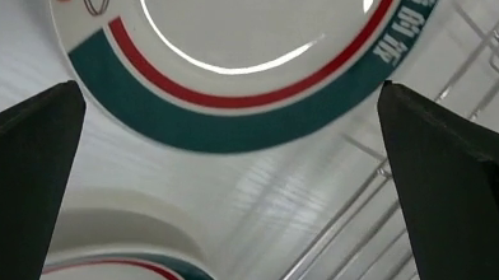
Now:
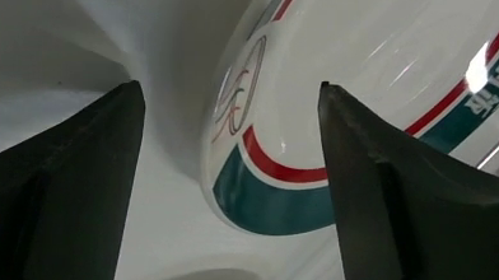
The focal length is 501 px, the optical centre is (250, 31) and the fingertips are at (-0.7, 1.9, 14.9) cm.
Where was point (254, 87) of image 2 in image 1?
out of view
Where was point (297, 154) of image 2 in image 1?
[188, 75]
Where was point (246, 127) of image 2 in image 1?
[111, 17]
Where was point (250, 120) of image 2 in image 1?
[114, 11]
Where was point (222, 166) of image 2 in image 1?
[81, 39]
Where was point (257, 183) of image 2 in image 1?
[140, 87]
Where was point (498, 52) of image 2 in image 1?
out of view
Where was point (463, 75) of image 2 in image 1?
[369, 18]
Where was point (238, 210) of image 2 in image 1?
[117, 104]
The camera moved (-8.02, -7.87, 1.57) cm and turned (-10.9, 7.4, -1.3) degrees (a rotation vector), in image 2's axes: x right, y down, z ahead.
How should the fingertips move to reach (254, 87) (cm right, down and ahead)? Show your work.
In image 1: out of view, so can't triangulate
Depth ≈ 16.7 cm
Right of the camera = (x − centre x) × depth ÷ focal length = (254 − 250) × 16.7 ÷ 501 = 0.1 cm
Down from the camera = (y − centre y) × depth ÷ focal length = (87 − 31) × 16.7 ÷ 501 = 1.9 cm
Offset = (right, down, depth) − fingertips = (0.1, 1.9, 16.7) − (-0.7, 1.9, 14.9) = (0.8, 0.0, 1.8) cm
Between the fingers? maybe
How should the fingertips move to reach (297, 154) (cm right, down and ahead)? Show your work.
In image 1: (188, 75)
Lens distortion: small
With the camera's turn undone = (188, 75) rotated by (10.9, -7.4, 1.3) degrees = (121, -23)
Shift in y = -23 − 154 = -177 px
Pixels from centre = -23 − 31 = -54 px
Depth = (focal length × move down − pixels from centre × move ahead) ÷ shift = (501 × (-7.87) − (-54) × 1.57) ÷ (-177) = (-3942.87 − (-84.78)) ÷ (-177) = -3858.09 ÷ (-177) = 21.8 cm
Right of the camera = (x − centre x) × depth ÷ focal length = (297 − 250) × 21.8 ÷ 501 = 2.0 cm
Down from the camera = (y − centre y) × depth ÷ focal length = (154 − 31) × 21.8 ÷ 501 = 5.4 cm
Offset = (right, down, depth) − fingertips = (2.0, 5.4, 21.8) − (-0.7, 1.9, 14.9) = (2.7, 3.5, 6.9) cm
Between the fingers? no
